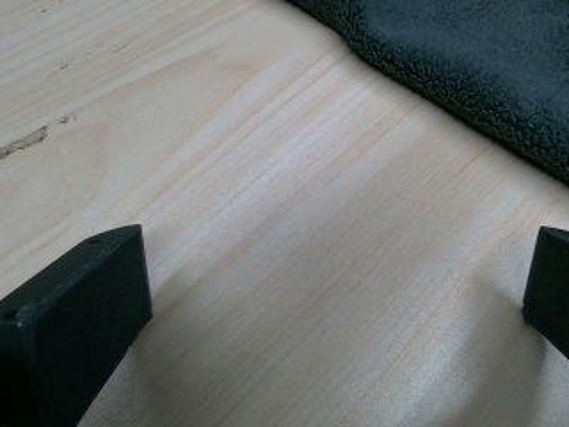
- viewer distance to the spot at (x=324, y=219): 108 millimetres
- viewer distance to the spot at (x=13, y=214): 113 millimetres
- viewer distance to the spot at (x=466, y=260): 100 millimetres
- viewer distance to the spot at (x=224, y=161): 118 millimetres
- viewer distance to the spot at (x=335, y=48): 138 millimetres
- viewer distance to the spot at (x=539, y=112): 109 millimetres
